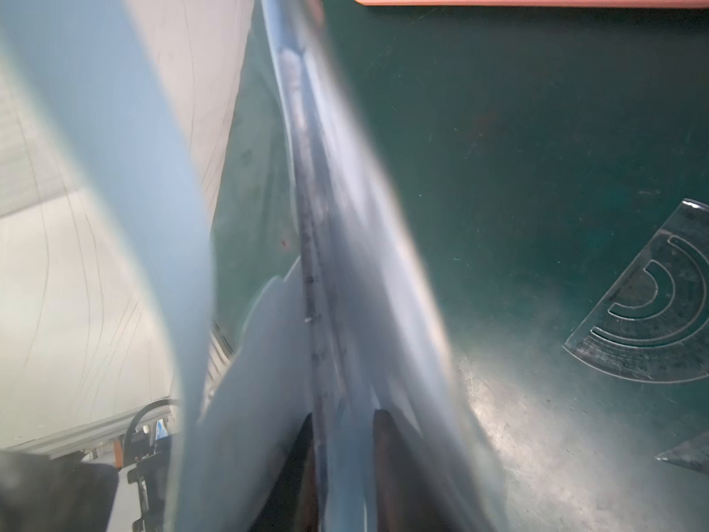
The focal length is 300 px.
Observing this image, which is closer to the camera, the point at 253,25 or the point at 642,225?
the point at 642,225

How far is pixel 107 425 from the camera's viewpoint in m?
0.635

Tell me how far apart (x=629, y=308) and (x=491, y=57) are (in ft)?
0.607

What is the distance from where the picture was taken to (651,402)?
0.177 m

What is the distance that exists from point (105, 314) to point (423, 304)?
58.5cm

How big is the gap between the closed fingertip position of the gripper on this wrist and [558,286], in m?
0.178

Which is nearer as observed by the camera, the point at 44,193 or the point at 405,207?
the point at 405,207

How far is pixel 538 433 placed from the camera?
0.213 m

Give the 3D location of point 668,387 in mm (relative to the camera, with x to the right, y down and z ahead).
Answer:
(172, 62, 172)

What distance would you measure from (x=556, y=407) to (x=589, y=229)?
110 mm

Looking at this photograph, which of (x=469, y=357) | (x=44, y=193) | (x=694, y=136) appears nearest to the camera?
(x=694, y=136)

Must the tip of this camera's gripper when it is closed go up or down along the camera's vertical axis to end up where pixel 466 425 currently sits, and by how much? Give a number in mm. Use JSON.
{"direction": "down", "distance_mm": 70}

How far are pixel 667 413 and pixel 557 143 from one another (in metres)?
0.159

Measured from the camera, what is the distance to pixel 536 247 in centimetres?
21.1

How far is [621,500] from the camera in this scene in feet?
0.612

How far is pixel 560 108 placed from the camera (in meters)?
0.200

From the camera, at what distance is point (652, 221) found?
6.85 inches

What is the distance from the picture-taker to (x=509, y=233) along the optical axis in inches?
8.73

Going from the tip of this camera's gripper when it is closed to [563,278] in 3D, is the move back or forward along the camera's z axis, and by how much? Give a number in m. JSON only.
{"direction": "forward", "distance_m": 0.106}

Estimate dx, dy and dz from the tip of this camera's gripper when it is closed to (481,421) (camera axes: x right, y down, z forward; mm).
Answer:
(101, 64, 141)

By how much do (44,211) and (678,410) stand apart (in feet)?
2.205

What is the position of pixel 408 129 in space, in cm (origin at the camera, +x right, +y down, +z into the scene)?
(4.9, -11.7, 27.4)

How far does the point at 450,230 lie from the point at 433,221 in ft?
0.058

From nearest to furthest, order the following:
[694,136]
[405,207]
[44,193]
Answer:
[694,136] → [405,207] → [44,193]

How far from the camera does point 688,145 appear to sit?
0.540 feet

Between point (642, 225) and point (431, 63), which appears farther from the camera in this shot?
point (431, 63)

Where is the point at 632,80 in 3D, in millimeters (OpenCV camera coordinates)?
(161, -101, 178)
